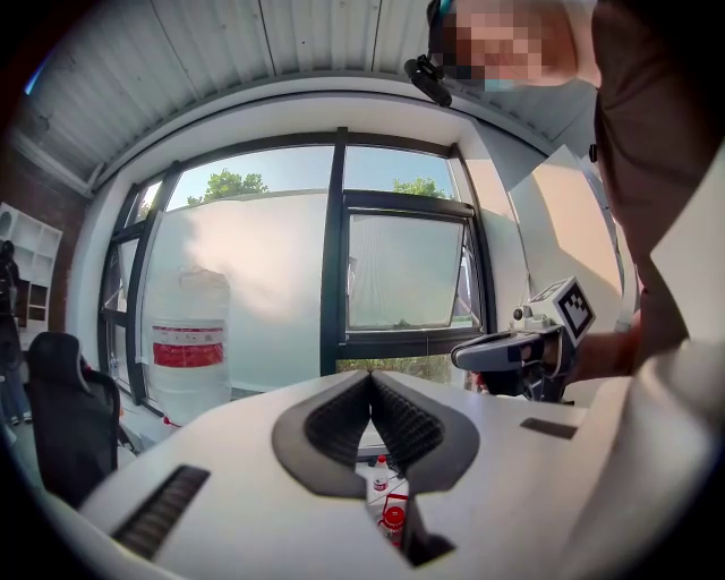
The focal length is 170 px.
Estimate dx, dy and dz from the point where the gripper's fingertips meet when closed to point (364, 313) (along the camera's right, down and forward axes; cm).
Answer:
(-1.8, 11.0, 94.8)

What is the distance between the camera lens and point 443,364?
41.82 inches

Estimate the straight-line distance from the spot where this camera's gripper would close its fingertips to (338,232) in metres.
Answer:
0.858

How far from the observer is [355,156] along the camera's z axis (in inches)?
44.55

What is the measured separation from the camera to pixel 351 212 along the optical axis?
101.3 cm

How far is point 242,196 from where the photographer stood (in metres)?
0.991

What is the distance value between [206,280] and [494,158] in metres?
1.547

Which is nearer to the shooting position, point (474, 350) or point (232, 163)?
point (474, 350)

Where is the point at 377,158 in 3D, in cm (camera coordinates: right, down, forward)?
(9.3, -100.9, 114.7)

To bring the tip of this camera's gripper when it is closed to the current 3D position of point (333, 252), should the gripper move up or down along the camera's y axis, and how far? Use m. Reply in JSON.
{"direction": "up", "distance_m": 0.234}

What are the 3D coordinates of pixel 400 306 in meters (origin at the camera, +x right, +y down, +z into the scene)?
(0.222, 0.124, 1.078)

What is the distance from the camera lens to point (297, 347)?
862 mm

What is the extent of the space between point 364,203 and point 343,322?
70.0 cm

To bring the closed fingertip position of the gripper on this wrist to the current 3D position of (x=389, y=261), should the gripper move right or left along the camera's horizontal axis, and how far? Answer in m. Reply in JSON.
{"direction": "right", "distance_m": 0.142}

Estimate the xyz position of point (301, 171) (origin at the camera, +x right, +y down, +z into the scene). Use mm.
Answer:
(-468, -848, 1073)

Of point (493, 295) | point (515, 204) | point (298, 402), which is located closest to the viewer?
point (298, 402)

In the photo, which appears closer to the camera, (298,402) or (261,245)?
(298,402)

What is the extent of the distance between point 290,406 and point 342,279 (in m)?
0.809

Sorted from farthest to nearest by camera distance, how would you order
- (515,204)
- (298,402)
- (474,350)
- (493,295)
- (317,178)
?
(317,178) > (493,295) > (515,204) > (474,350) > (298,402)

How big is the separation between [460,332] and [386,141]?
1501 mm

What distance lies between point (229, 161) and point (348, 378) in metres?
1.950

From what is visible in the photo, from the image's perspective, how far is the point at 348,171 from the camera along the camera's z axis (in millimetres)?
1107

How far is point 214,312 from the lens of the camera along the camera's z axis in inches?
15.09

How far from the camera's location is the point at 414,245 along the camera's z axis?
1.101 metres

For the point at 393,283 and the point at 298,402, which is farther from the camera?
the point at 393,283

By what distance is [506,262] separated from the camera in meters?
0.805

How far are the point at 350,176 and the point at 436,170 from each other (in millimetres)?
712
